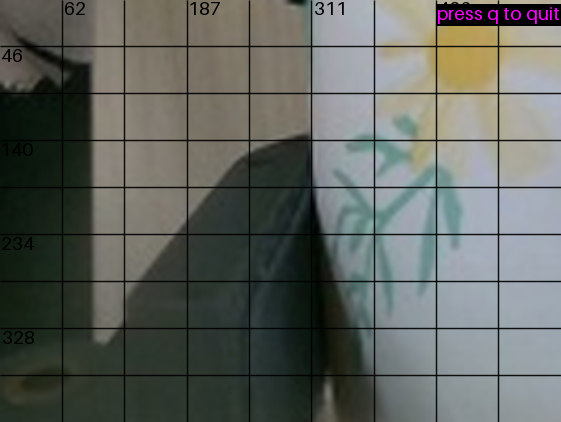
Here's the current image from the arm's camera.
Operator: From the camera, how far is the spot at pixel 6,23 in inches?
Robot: approx. 11.6 inches
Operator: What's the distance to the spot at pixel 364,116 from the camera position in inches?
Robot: approx. 2.7 inches
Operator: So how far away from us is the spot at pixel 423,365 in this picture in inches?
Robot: approx. 2.6 inches
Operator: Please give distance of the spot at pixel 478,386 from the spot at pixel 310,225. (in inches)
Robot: approx. 0.9 inches
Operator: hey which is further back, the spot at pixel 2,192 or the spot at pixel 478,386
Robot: the spot at pixel 2,192
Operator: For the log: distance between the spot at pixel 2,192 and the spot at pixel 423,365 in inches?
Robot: approx. 8.5 inches
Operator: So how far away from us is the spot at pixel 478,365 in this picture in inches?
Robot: approx. 2.5 inches
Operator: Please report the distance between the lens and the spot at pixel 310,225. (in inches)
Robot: approx. 3.1 inches
